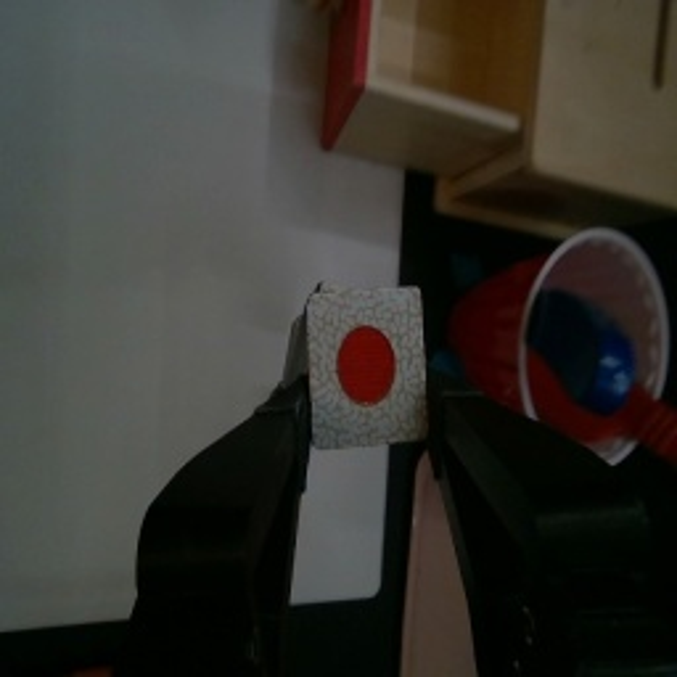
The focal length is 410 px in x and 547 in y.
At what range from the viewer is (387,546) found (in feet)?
1.028

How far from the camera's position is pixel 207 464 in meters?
0.087

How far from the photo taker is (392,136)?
25.3cm

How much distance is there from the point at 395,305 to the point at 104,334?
20.4cm

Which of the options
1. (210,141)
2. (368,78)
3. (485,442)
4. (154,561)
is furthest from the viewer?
(210,141)

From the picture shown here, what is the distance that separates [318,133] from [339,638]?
0.898ft

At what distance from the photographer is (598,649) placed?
0.063m

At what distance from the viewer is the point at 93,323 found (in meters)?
0.249

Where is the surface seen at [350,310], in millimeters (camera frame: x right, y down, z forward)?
(3, -7, 127)

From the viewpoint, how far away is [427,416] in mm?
128

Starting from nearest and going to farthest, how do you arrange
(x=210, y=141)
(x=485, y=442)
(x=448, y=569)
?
(x=485, y=442)
(x=210, y=141)
(x=448, y=569)

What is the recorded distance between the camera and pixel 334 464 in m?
0.299

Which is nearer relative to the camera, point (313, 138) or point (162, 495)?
point (162, 495)

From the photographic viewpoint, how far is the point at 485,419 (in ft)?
0.331

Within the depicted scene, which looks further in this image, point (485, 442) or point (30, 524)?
point (30, 524)

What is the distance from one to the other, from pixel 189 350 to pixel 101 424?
62 millimetres

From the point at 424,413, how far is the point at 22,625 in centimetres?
27.2

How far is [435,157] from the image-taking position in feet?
0.902

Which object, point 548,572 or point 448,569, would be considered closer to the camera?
point 548,572

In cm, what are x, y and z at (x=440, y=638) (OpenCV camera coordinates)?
(7.9, 17.9, 32.8)

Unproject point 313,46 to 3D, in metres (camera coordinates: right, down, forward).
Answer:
(-0.019, -0.148, 0.278)

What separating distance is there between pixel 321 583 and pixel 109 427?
0.165 meters

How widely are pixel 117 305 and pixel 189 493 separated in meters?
0.209
